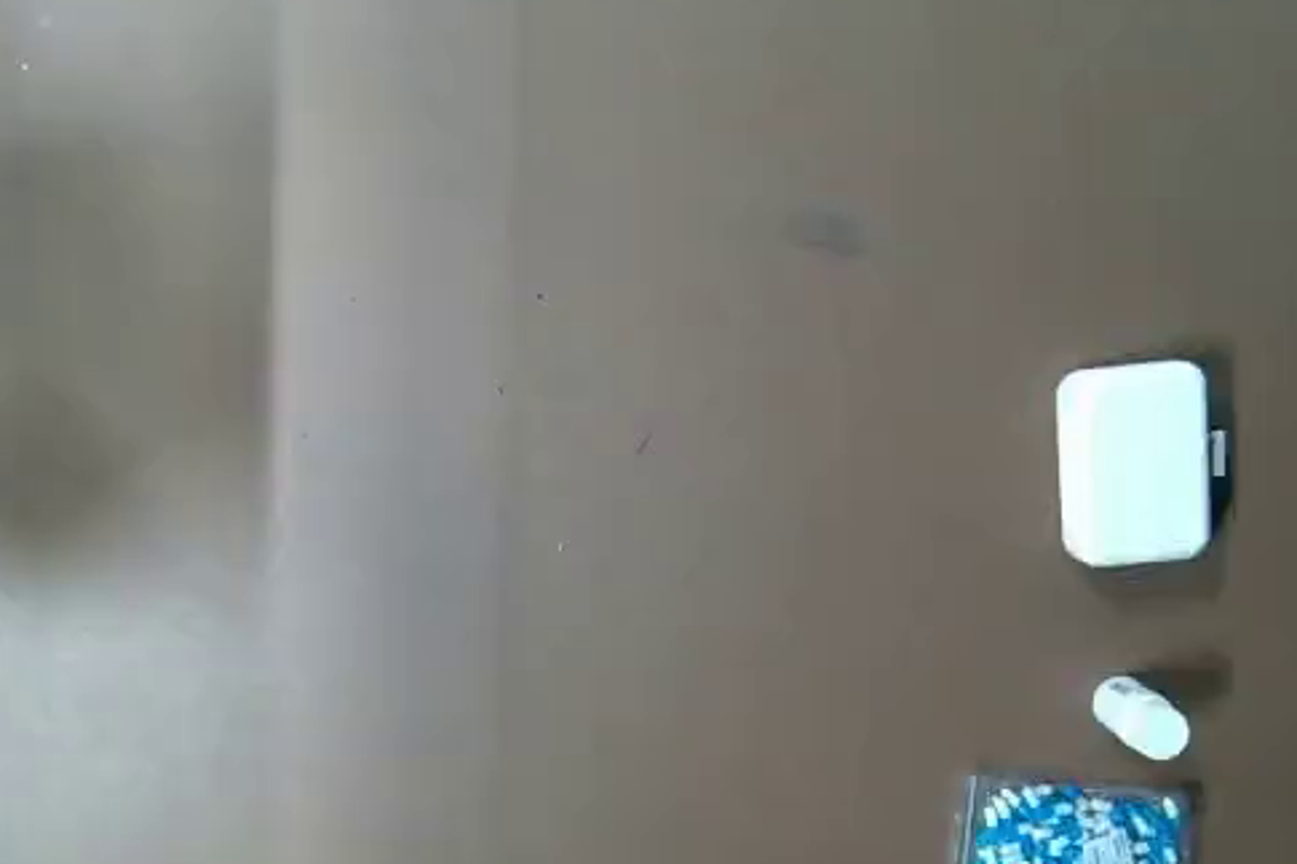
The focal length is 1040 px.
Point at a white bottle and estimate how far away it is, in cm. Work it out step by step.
Pixel: (1143, 720)
Endpoints: (1103, 686), (1181, 751)
Size in the image = sqrt((1181 - 1103)**2 + (751 - 686)**2) = 102 px
Actual size ~ 5.5 cm
Distance from the camera = focal length * actual size / size in the image = 1040 * 5.5 / 102 = 56.1 cm
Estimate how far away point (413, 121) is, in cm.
55.6
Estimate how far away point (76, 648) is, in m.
0.602
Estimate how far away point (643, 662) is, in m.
0.603
